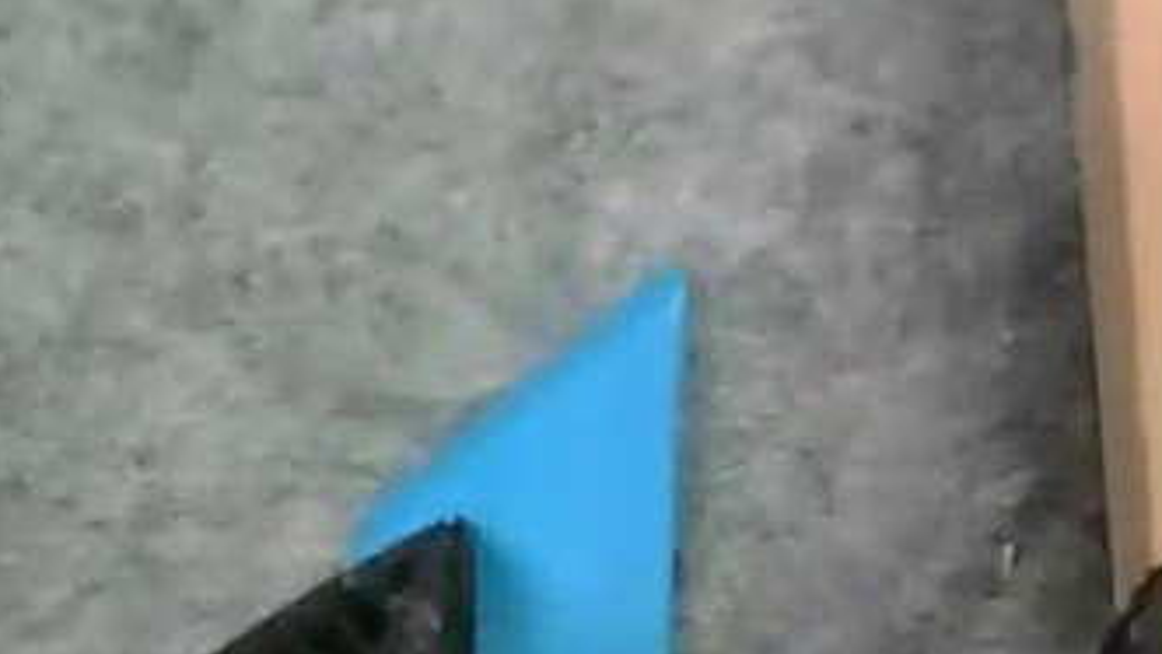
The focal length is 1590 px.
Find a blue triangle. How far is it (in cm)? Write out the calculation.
Pixel: (561, 466)
Edge pixels: (362, 524), (677, 539)
Apparent span = √((677 - 362)² + (539 - 524)²) = 315 px
Real span ≈ 2.5 cm
Distance from the camera = focal length × real span / apparent span = 1590 × 2.5 / 315 = 12.6 cm
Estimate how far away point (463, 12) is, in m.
0.112
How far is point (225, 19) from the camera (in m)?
0.111
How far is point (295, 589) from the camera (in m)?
0.129
